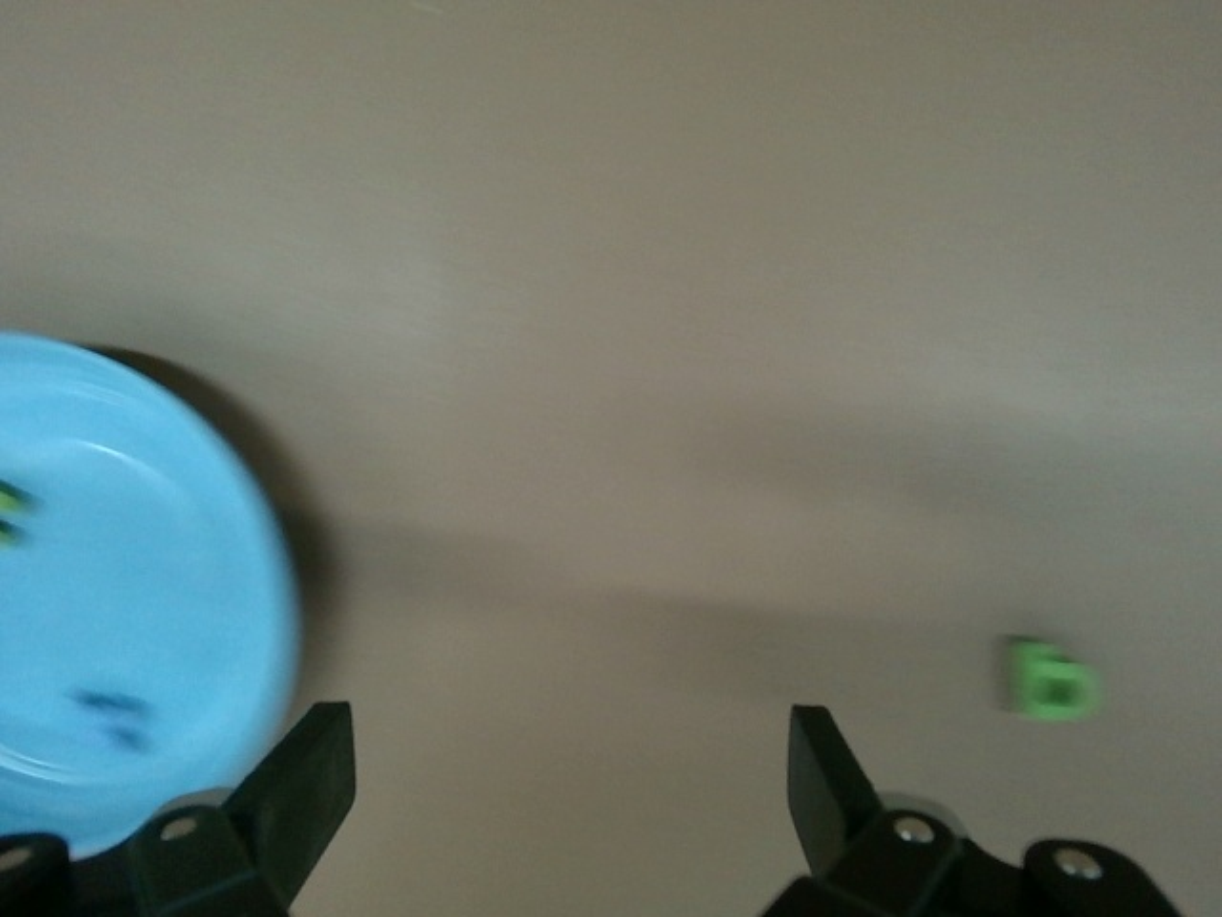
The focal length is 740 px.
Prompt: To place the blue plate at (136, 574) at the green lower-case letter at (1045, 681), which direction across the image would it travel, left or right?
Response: Right.

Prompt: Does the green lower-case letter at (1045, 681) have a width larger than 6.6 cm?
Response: No.

